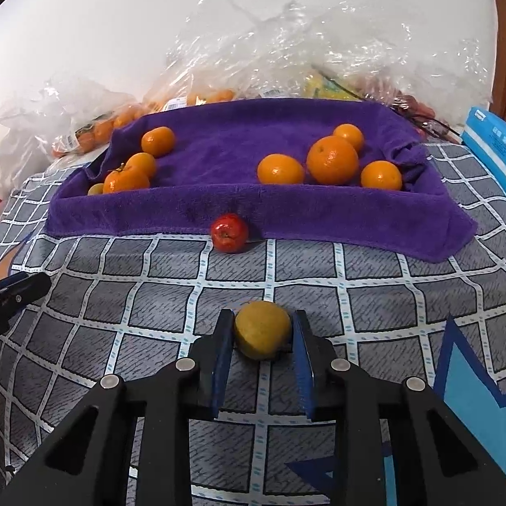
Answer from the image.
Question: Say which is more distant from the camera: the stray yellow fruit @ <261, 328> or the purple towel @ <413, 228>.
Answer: the purple towel

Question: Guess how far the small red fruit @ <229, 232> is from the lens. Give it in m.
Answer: around 0.15 metres

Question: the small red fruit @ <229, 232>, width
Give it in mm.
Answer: around 24 millimetres

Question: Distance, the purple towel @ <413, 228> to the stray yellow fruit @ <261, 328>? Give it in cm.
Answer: around 11 centimetres

